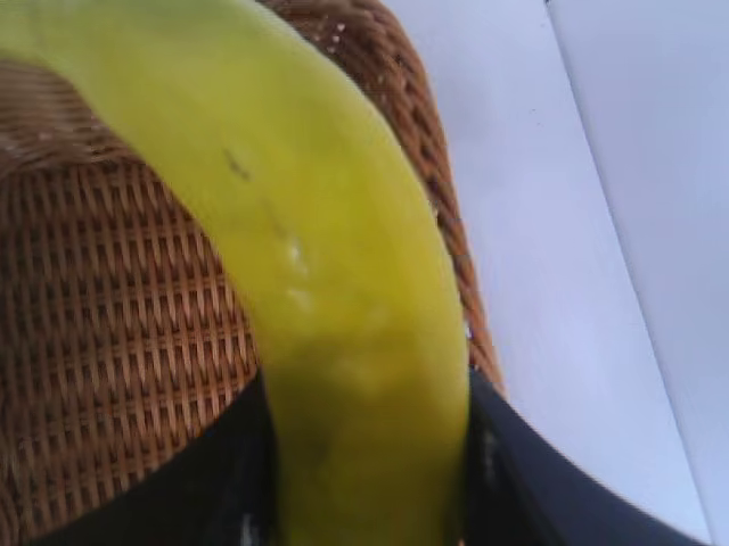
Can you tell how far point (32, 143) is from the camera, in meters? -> 0.213
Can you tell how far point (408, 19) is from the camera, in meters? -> 0.315
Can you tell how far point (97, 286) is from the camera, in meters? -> 0.222
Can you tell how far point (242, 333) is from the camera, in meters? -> 0.232
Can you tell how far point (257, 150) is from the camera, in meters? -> 0.081
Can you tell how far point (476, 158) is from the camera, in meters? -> 0.310
